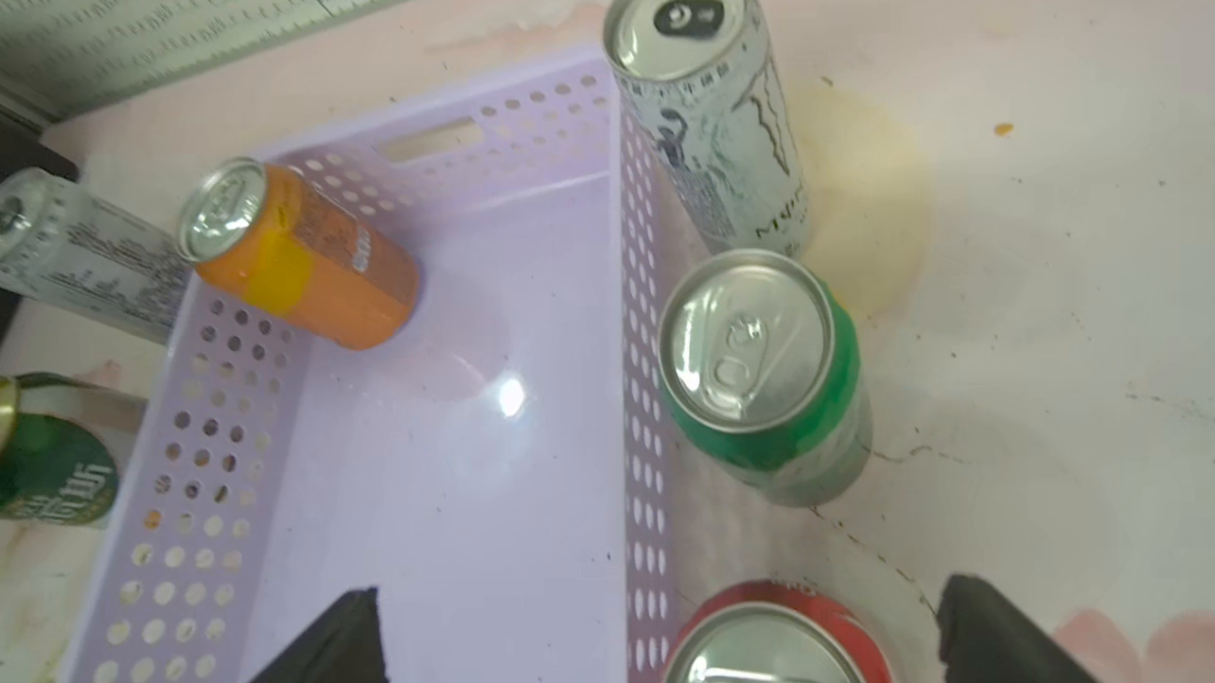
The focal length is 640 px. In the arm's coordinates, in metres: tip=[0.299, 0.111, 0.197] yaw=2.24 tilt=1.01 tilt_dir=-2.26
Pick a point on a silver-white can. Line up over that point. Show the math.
Silver-white can: pixel (687, 41)
Going straight down, the gripper lands at: (756, 626)
Offset right in the picture ≈ -0.007 m
Offset up in the picture ≈ 0.161 m
Picture right, in the arm's axes = (cos(yaw), sin(yaw)) = (cos(2.24), sin(2.24)) = (-0.620, 0.784)
Picture up, in the arm's axes = (-sin(yaw), cos(yaw)) = (-0.784, -0.620)
Move = offset right × picture right + offset up × picture up = -0.007 × (-0.620, 0.784) + 0.161 × (-0.784, -0.620) = (-0.122, -0.105) m
New position = tip + move = (0.299, 0.111) + (-0.122, -0.105) = (0.177, 0.006) m
Length of the move = √((-0.122)² + (-0.105)²) = 0.161 m
Lined up before the move (within 0.02 m)? 0.161 ≥ 0.02, so no
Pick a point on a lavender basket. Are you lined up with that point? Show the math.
Lavender basket: pixel (448, 466)
Going straight down, the gripper lands at: (756, 626)
Offset right in the picture ≈ -0.182 m
Offset up in the picture ≈ 0.070 m
Picture right, in the arm's axes = (cos(yaw), sin(yaw)) = (cos(2.24), sin(2.24)) = (-0.620, 0.784)
Picture up, in the arm's axes = (-sin(yaw), cos(yaw)) = (-0.784, -0.620)
Move = offset right × picture right + offset up × picture up = -0.182 × (-0.620, 0.784) + 0.070 × (-0.784, -0.620) = (0.058, -0.186) m
New position = tip + move = (0.299, 0.111) + (0.058, -0.186) = (0.357, -0.075) m
Length of the move = √(0.058² + (-0.186)²) = 0.195 m
Lined up (within 0.02 m)? 0.195 ≥ 0.02, so no
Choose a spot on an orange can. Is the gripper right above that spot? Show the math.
Orange can: pixel (271, 241)
Going straight down, the gripper lands at: (756, 626)
Offset right in the picture ≈ -0.226 m
Offset up in the picture ≈ 0.149 m
Picture right, in the arm's axes = (cos(yaw), sin(yaw)) = (cos(2.24), sin(2.24)) = (-0.620, 0.784)
Picture up, in the arm's axes = (-sin(yaw), cos(yaw)) = (-0.784, -0.620)
Move = offset right × picture right + offset up × picture up = -0.226 × (-0.620, 0.784) + 0.149 × (-0.784, -0.620) = (0.023, -0.270) m
New position = tip + move = (0.299, 0.111) + (0.023, -0.270) = (0.322, -0.159) m
Length of the move = √(0.023² + (-0.270)²) = 0.271 m
Lined up (within 0.02 m)? 0.271 ≥ 0.02, so no
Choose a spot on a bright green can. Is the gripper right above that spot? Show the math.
Bright green can: pixel (37, 435)
Going straight down, the gripper lands at: (756, 626)
Offset right in the picture ≈ -0.343 m
Offset up in the picture ≈ 0.071 m
Picture right, in the arm's axes = (cos(yaw), sin(yaw)) = (cos(2.24), sin(2.24)) = (-0.620, 0.784)
Picture up, in the arm's axes = (-sin(yaw), cos(yaw)) = (-0.784, -0.620)
Move = offset right × picture right + offset up × picture up = -0.343 × (-0.620, 0.784) + 0.071 × (-0.784, -0.620) = (0.157, -0.313) m
New position = tip + move = (0.299, 0.111) + (0.157, -0.313) = (0.456, -0.202) m
Length of the move = √(0.157² + (-0.313)²) = 0.350 m
Lined up (within 0.02 m)? 0.350 ≥ 0.02, so no
